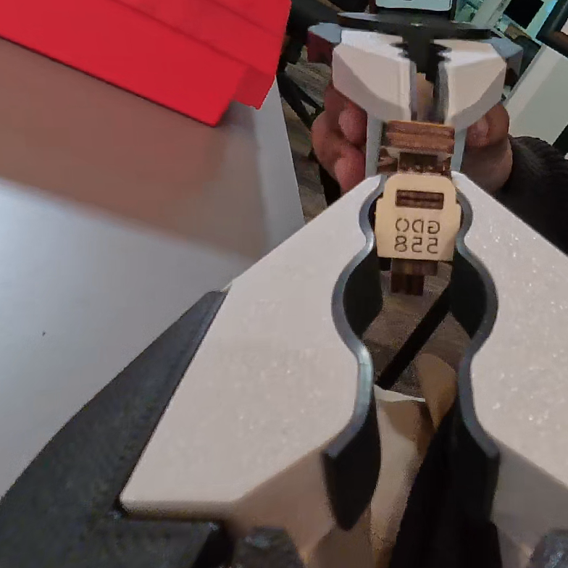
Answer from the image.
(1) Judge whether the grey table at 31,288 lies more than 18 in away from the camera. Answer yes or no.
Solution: No
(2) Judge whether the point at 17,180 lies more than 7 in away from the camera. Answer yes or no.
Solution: Yes
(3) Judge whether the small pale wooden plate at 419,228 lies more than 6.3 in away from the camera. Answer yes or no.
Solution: No
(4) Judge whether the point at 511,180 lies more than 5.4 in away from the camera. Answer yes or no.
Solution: Yes
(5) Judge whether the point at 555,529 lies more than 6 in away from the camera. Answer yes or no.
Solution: No
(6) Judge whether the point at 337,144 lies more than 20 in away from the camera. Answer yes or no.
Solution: No
